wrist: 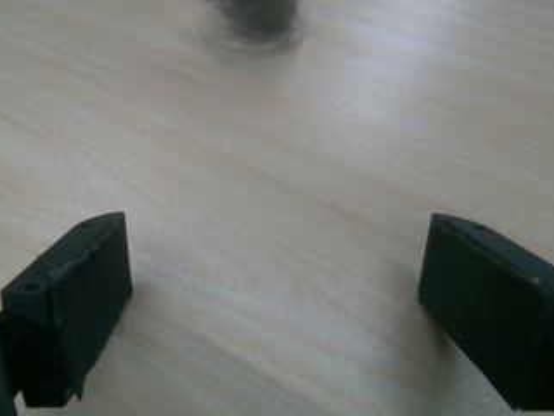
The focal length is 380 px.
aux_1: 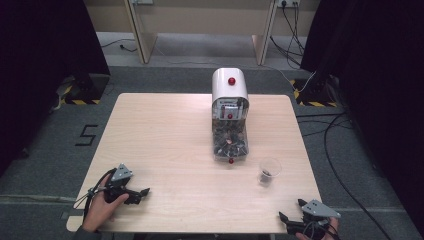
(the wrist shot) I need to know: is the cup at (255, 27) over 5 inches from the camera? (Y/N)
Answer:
Y
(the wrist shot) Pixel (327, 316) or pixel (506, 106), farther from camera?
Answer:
pixel (506, 106)
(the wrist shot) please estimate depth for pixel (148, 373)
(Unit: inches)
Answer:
approx. 3.6 inches
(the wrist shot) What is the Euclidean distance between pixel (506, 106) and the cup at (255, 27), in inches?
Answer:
approx. 4.1 inches
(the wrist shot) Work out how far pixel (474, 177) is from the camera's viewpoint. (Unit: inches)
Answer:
approx. 5.2 inches
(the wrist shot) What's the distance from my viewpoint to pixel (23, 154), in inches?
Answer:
approx. 4.8 inches
